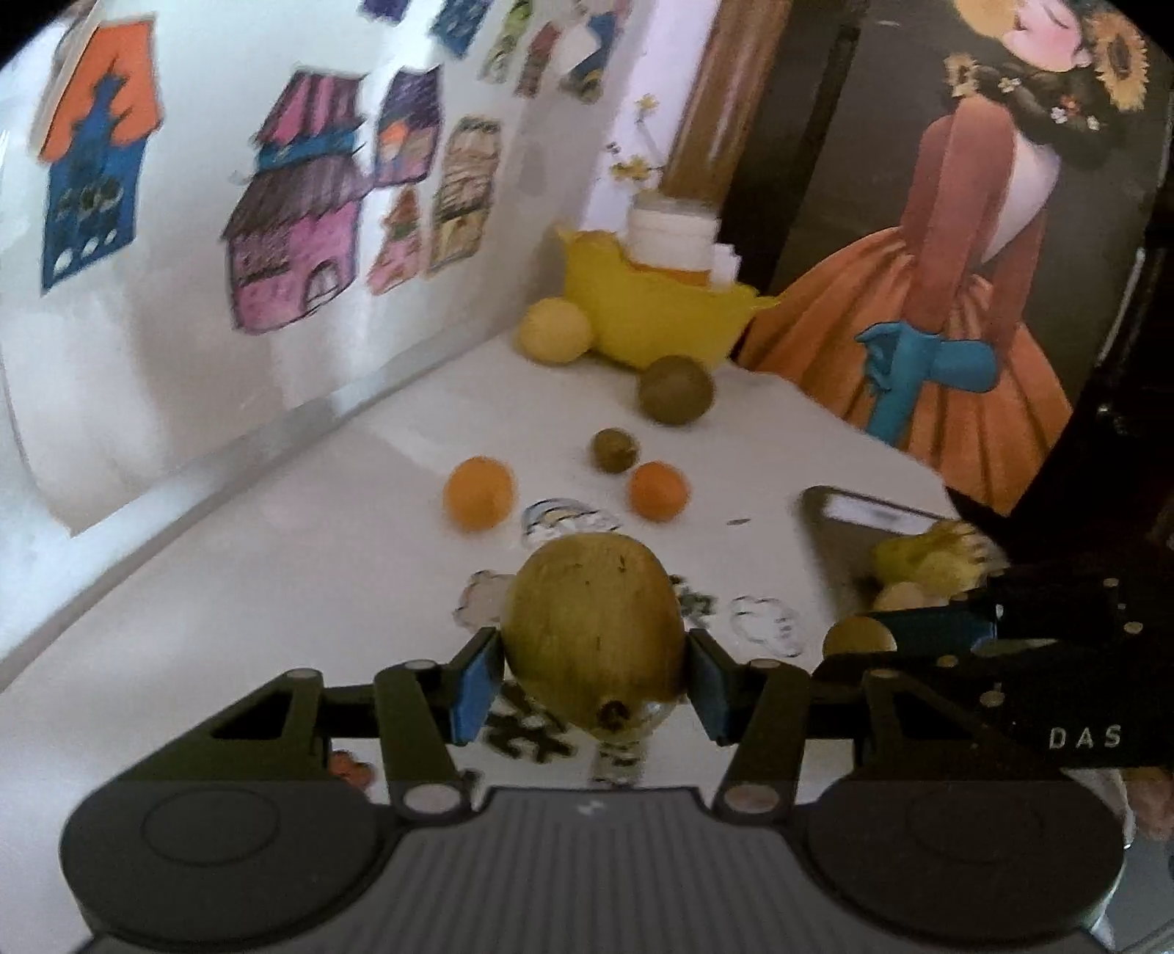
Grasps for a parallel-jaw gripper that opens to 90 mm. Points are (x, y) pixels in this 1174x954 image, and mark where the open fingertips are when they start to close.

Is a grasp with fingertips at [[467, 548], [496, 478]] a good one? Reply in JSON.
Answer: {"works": true}

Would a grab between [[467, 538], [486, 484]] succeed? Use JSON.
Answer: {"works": true}

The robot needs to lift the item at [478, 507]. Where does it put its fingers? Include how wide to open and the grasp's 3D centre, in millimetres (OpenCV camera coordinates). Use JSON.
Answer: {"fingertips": [[398, 490], [555, 518]], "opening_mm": 76, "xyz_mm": [-53, -2, 252]}

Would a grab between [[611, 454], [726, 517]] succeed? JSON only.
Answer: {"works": false, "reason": "misses"}

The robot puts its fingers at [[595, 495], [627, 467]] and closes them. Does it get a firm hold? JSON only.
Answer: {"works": false, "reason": "slips"}

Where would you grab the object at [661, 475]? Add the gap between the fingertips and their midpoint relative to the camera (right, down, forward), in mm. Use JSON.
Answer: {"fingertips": [[592, 470], [716, 537]], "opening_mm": 80, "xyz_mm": [35, -3, 302]}

